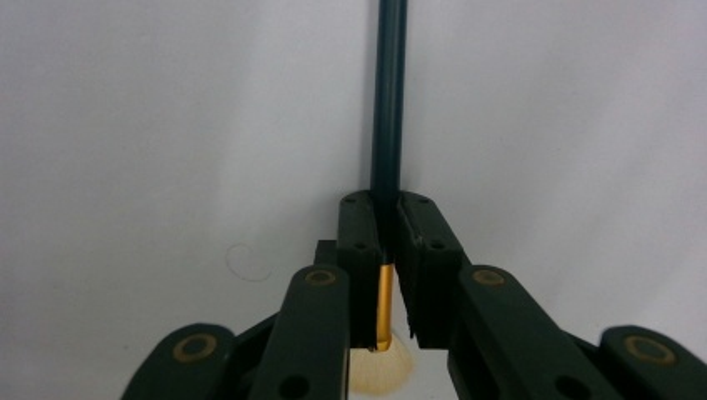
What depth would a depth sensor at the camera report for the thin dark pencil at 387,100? Approx. 3.4 inches.
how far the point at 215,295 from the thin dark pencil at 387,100 Approx. 3.1 inches.
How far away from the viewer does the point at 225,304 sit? Approx. 4.5 inches.
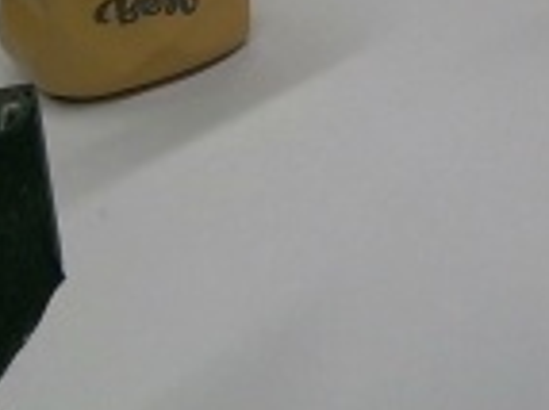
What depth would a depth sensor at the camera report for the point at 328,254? Approx. 8.4 inches.
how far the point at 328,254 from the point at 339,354 Approx. 1.3 inches.
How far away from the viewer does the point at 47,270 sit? Approx. 3.9 inches.
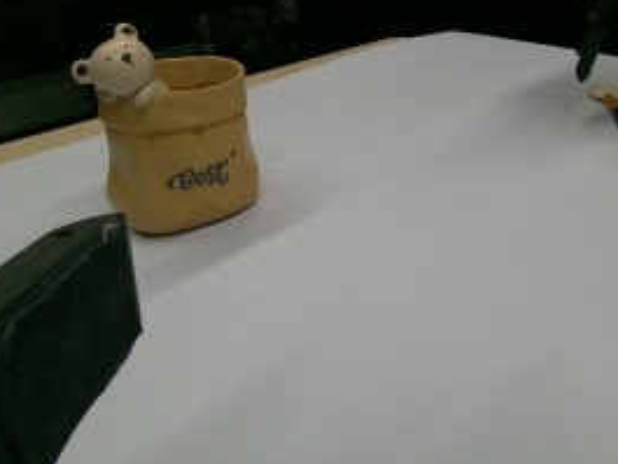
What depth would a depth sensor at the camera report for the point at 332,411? Approx. 7.0 inches.
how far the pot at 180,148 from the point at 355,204 Approx. 4.0 inches.
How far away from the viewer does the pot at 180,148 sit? Approx. 10.1 inches.
